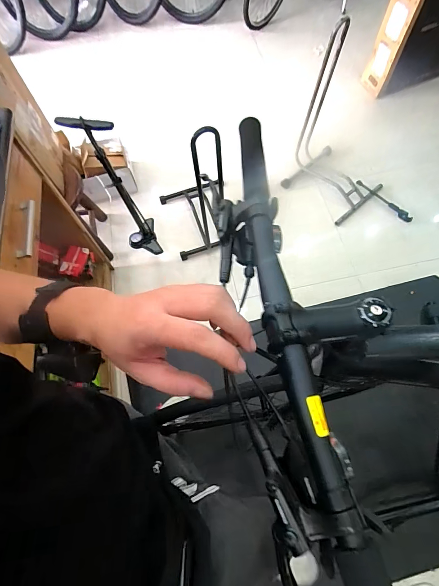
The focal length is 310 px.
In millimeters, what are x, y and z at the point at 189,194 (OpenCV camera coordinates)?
(-175, -568, 1800)

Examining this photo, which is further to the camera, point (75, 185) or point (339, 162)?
point (339, 162)

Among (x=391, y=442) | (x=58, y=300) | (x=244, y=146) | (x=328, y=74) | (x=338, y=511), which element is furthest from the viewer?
(x=328, y=74)

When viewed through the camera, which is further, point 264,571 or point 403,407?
point 403,407

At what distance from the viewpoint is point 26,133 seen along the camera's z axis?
3.982ft

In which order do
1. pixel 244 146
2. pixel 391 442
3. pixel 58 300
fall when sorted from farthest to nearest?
pixel 391 442 > pixel 244 146 > pixel 58 300

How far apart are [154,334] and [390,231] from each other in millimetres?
1787

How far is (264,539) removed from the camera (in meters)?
0.51

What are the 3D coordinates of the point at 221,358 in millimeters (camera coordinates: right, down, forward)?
(2, 46, 220)

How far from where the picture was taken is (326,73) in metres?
1.52

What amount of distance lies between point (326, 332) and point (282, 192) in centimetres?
165.2

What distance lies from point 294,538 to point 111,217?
1.93 m

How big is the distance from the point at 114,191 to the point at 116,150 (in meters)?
0.24

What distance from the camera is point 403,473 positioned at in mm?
1214

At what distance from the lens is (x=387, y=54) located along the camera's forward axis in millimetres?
2078

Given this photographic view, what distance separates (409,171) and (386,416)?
147.7 centimetres

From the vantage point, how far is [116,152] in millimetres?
1738

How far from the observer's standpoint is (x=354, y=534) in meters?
0.23

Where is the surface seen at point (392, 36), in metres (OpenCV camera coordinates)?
(1.080, -1.599, 1.945)

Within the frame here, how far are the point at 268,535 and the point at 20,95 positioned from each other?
1.58 m

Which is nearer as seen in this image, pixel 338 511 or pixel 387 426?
pixel 338 511

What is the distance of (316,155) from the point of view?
2.11 meters

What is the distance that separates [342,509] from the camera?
9.10 inches
